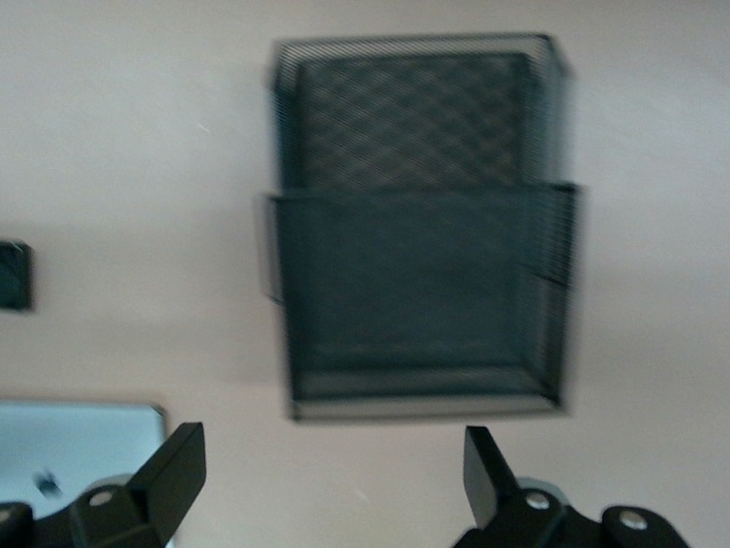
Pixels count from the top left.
3D distance between the spot at (48, 38) and the closed silver laptop at (74, 451): 48.7 centimetres
3D distance between the spot at (192, 478) and the spot at (663, 168): 54.5 centimetres
3D distance between the spot at (54, 493) and the spot at (400, 251): 55.2 centimetres
3D distance between the spot at (472, 232) and the spot at (202, 417): 40.0 centimetres
depth reading for the spot at (400, 251): 49.9 centimetres
